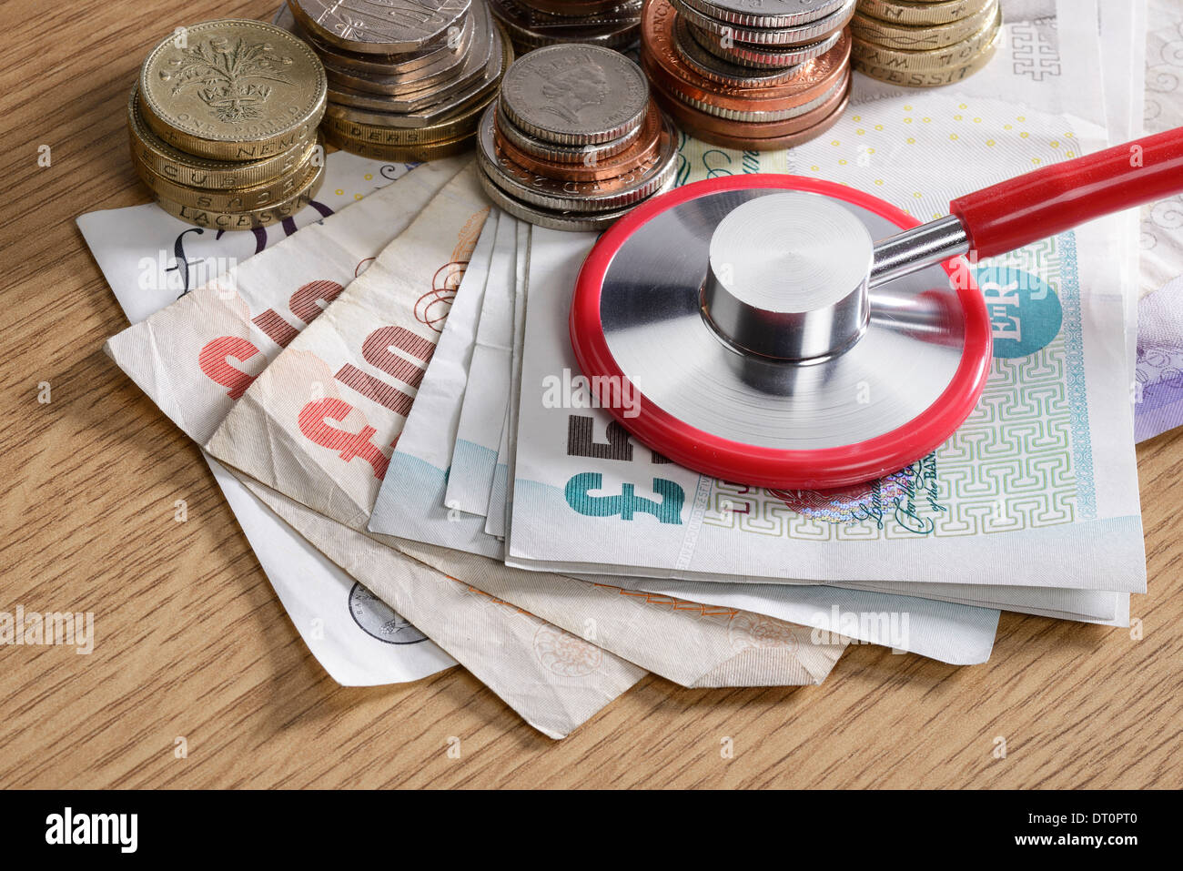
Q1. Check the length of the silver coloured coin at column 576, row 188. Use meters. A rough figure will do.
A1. 0.02 m

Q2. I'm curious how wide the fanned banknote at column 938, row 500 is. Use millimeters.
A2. 73 mm

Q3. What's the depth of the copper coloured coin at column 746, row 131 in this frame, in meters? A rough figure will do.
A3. 0.24 m

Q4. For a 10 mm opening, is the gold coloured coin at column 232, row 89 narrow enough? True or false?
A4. False

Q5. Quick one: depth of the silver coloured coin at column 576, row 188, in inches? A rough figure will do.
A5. 9 in

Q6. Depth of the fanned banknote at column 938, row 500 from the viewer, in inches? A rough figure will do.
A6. 8 in

